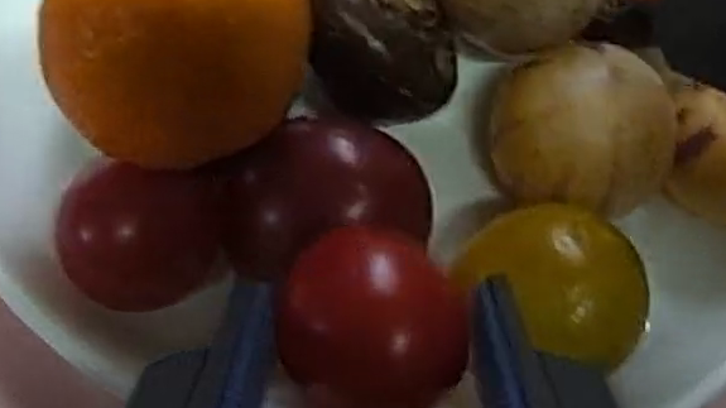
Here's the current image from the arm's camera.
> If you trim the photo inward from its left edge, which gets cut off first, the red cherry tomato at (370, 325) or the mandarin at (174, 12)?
the mandarin
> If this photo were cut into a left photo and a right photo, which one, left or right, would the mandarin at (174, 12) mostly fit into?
left
